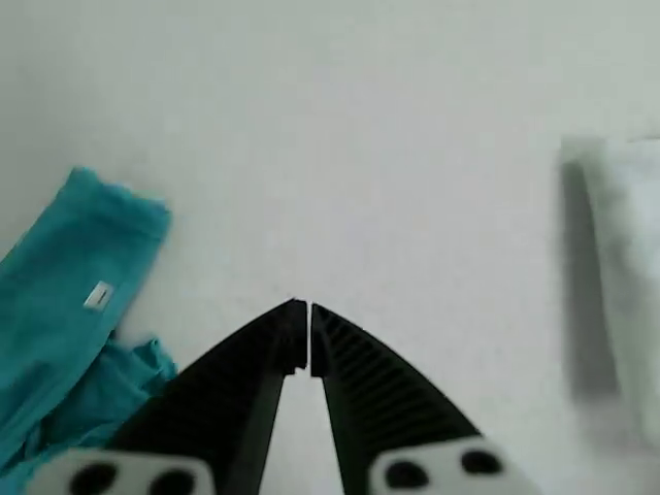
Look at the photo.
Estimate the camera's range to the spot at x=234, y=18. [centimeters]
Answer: 22 centimetres.
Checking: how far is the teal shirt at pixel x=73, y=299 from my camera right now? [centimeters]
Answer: 25 centimetres.
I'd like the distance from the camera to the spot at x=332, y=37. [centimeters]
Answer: 22 centimetres.
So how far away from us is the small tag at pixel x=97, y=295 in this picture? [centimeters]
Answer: 25 centimetres.
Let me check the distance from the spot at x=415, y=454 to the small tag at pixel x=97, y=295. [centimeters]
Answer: 22 centimetres.
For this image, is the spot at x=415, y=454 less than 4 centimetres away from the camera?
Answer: No.
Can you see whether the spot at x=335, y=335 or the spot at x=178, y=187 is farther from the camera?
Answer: The spot at x=178, y=187.
